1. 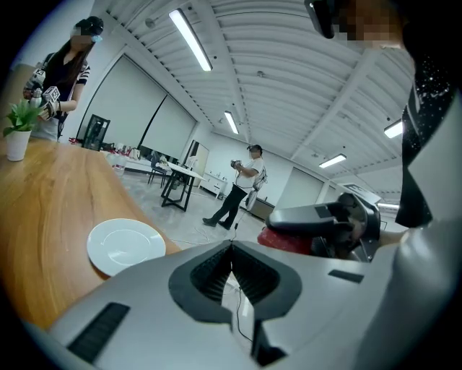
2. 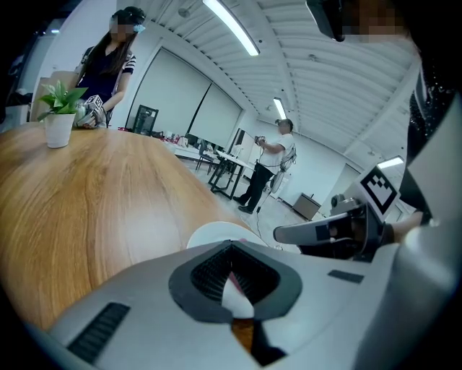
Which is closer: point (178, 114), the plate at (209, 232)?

the plate at (209, 232)

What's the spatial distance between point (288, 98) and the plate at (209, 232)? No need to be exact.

about 346 centimeters

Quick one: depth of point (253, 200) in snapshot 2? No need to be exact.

about 200 centimeters

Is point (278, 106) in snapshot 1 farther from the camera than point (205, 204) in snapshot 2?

yes

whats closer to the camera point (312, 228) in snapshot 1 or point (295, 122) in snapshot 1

point (312, 228) in snapshot 1

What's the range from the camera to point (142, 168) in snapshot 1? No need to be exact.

about 277 centimeters

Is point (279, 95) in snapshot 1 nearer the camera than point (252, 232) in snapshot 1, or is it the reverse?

point (279, 95) in snapshot 1

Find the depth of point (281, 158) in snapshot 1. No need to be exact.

about 433 centimeters

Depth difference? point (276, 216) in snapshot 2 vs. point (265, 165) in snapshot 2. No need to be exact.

about 92 centimeters

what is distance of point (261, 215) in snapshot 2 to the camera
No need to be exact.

about 233 centimeters

